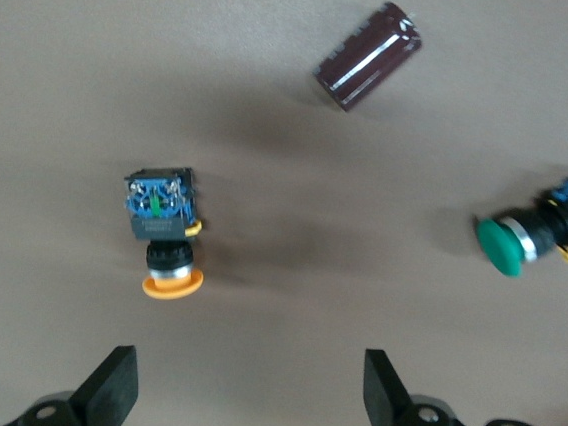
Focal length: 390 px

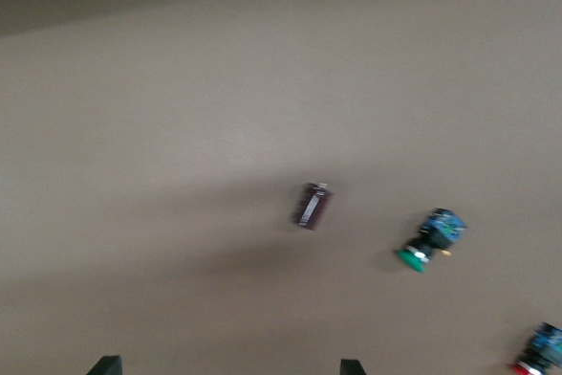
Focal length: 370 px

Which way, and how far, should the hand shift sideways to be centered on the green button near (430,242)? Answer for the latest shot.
22.0 centimeters right
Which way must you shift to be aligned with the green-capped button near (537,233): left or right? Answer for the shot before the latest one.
Right
